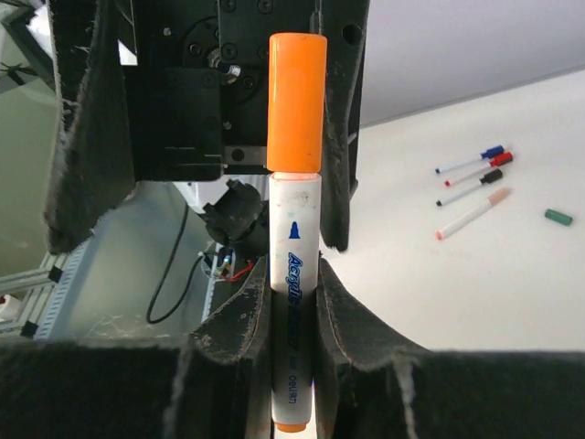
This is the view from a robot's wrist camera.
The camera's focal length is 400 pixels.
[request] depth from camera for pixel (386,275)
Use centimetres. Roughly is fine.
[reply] ~55cm
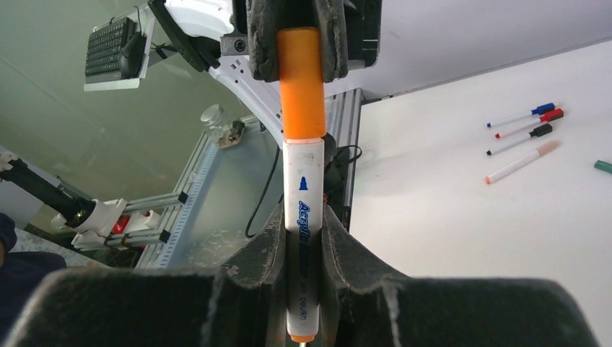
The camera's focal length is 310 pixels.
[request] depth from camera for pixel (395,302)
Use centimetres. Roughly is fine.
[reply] ~3cm
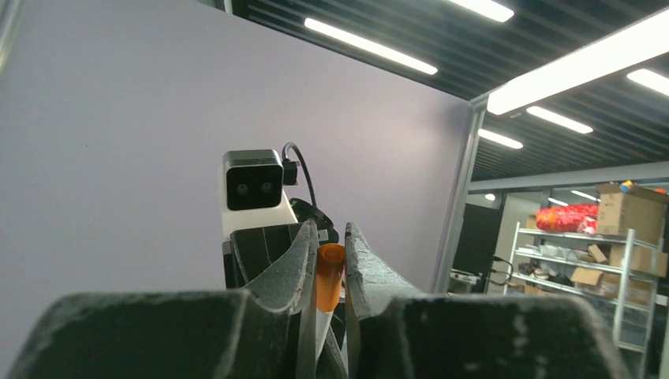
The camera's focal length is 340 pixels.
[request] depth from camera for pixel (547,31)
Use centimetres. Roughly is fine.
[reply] ~198cm
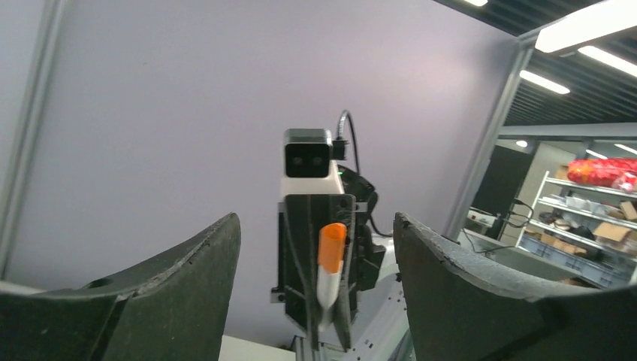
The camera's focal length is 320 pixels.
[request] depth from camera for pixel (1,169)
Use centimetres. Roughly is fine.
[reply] ~69cm
